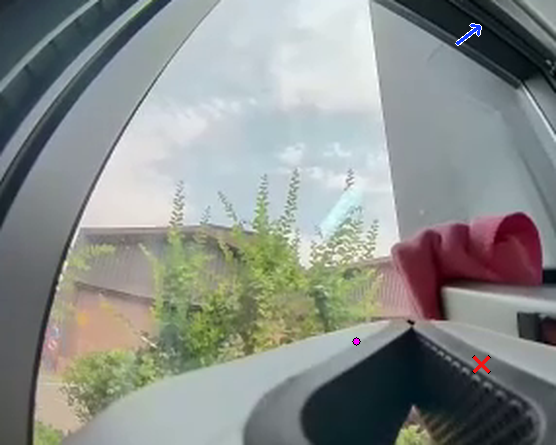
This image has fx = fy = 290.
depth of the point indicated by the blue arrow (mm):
392
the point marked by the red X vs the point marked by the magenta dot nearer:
point marked by the red X
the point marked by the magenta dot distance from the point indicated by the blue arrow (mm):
625
